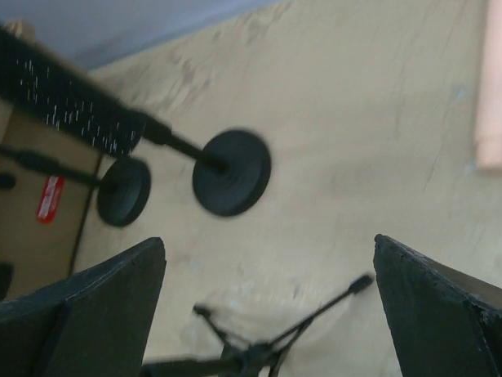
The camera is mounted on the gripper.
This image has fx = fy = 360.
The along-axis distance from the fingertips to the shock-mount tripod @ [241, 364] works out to 1.5 centimeters.
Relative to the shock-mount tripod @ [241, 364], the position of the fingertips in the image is higher.
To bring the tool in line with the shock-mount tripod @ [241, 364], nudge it left.
